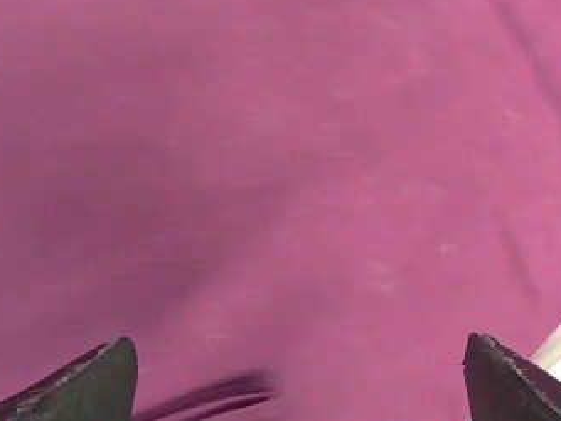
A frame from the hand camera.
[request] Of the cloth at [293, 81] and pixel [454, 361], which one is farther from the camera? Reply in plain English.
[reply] Looks like pixel [454, 361].
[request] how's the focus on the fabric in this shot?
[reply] The fabric looks soft and blurry, with little fine detail.
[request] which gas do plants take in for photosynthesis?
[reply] carbon dioxide
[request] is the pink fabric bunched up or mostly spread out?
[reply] It's mostly spread out, with a few creases.
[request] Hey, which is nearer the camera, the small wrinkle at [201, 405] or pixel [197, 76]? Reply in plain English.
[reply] I'd say pixel [197, 76].
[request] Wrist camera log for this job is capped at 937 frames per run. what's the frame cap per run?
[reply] 937 frames
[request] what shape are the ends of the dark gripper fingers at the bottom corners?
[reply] blunt, slightly rounded
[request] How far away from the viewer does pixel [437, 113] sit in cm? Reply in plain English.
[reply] About 22.3 centimeters.
